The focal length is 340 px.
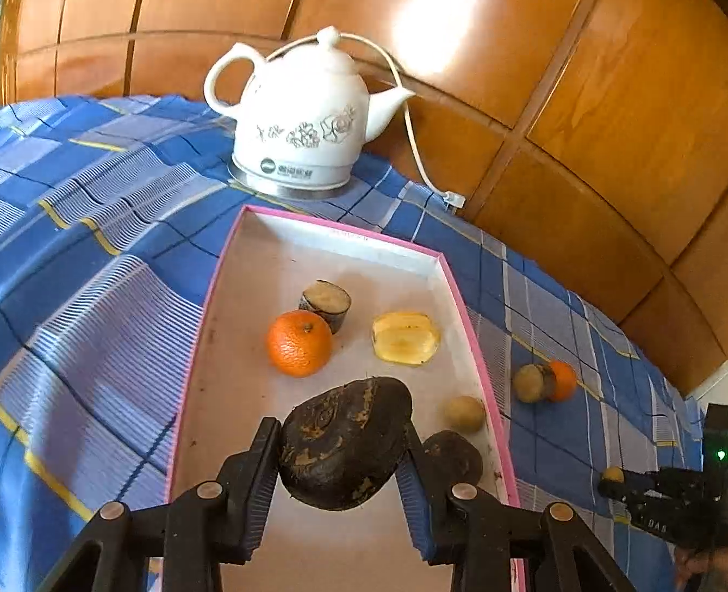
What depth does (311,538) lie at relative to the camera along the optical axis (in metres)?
0.134

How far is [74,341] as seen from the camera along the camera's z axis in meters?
0.141

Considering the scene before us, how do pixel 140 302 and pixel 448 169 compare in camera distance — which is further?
pixel 448 169

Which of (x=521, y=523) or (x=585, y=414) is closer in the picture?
(x=521, y=523)

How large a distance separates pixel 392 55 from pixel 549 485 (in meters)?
0.559

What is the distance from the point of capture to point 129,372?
0.518 feet

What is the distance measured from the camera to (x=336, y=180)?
0.379 meters

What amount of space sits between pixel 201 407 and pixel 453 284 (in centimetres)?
22.3

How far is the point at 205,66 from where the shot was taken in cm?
46.8

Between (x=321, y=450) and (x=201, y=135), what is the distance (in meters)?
0.459

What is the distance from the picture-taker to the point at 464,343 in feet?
0.833

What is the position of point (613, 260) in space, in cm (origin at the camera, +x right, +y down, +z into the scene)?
(44.4, -7.8, 47.3)

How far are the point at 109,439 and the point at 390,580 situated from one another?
172mm

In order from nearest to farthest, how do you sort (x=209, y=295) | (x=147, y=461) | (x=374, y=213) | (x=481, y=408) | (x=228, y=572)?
(x=228, y=572) < (x=147, y=461) < (x=209, y=295) < (x=481, y=408) < (x=374, y=213)

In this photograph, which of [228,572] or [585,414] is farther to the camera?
[585,414]

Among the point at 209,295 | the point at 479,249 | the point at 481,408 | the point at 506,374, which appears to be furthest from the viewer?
the point at 479,249

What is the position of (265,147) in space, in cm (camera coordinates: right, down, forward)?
(-10.0, -16.1, 31.9)

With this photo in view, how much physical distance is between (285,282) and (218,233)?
8.3 centimetres

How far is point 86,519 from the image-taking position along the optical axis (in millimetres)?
94

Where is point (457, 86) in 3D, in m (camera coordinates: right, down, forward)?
(0.142, -0.312, 0.410)

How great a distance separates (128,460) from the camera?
0.126 m

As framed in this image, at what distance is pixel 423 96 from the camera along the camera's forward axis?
43.5 centimetres

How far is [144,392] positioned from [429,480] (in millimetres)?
164
